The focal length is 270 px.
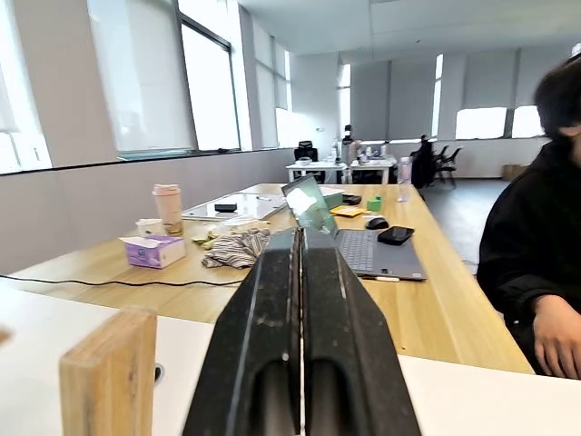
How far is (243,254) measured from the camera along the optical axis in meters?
0.768

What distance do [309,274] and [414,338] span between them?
0.480 metres

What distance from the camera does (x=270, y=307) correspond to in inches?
2.39

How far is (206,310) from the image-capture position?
565 millimetres

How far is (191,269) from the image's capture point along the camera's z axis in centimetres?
75.0

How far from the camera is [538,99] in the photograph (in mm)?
684

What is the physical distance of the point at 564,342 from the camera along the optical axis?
19.07 inches

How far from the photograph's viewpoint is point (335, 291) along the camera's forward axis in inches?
2.50

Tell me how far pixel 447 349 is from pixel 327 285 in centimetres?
48.4

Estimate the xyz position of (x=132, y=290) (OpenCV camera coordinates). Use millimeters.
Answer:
(-385, 147, 650)

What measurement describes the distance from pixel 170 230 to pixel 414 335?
2.941 feet

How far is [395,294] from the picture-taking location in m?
0.604

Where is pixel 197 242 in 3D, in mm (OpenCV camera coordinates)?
(-338, 49, 949)

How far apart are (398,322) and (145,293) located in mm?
551

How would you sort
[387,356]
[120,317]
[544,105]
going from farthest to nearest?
[544,105], [120,317], [387,356]

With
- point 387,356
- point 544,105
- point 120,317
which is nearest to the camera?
point 387,356

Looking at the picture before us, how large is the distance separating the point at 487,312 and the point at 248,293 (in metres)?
0.651

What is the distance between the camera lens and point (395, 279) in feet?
2.198

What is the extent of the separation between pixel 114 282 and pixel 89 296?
6.9cm

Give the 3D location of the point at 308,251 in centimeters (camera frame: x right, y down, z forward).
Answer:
(0.4, 0.6, 7.7)

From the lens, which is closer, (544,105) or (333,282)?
(333,282)

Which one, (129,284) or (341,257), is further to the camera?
(129,284)

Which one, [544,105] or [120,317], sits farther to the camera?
[544,105]
